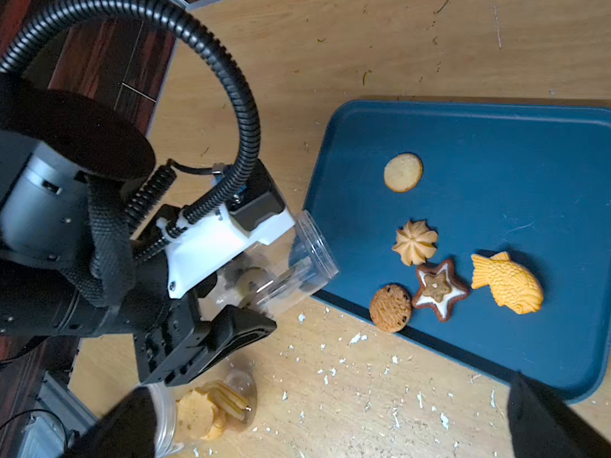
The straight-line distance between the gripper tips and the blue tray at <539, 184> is 29.7 cm.
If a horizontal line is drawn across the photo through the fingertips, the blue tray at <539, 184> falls above it.
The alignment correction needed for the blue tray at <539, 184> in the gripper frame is 18.0 cm right and 5.1 cm down.
